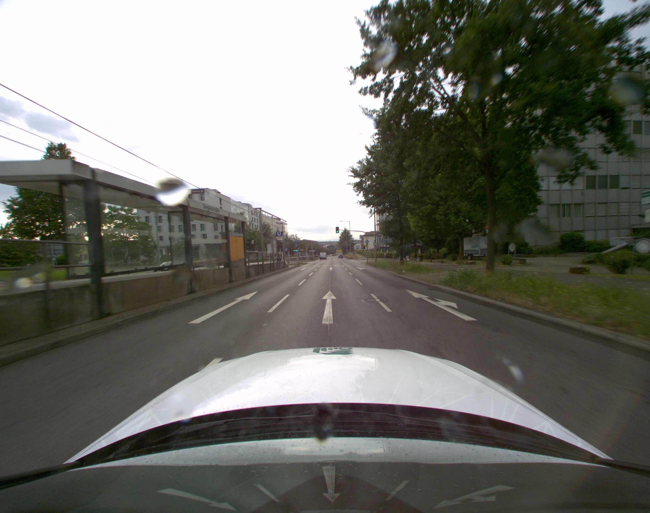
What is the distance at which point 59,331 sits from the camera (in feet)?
15.2

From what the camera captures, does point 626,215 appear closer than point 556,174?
No

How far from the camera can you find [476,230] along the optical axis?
30748 millimetres

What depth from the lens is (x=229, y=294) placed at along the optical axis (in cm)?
936

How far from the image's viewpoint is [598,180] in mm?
29821

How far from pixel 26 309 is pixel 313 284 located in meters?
9.17

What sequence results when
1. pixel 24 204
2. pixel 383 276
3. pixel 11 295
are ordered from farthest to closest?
pixel 24 204 > pixel 383 276 > pixel 11 295

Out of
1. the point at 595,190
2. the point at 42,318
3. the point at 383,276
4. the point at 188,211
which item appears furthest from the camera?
the point at 595,190

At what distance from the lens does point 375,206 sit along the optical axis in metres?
22.9

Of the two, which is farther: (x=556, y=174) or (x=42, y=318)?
(x=556, y=174)

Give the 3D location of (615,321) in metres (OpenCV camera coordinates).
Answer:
(5.21, 1.19, 4.44)

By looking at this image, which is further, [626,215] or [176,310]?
[626,215]

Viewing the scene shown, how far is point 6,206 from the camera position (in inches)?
891

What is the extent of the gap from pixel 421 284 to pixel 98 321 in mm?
11370

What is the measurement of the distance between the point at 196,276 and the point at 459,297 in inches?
384

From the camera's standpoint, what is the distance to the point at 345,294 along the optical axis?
9.03 metres

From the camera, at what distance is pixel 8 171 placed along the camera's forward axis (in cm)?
508

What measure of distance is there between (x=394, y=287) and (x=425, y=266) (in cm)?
888

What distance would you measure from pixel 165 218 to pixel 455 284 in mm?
79436

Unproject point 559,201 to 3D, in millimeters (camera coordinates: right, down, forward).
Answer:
(27862, -6442, 29445)

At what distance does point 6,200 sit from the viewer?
2253 centimetres

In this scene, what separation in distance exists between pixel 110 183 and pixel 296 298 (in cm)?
581

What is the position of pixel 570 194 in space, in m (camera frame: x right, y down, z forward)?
(29.33, -7.26, 29.57)
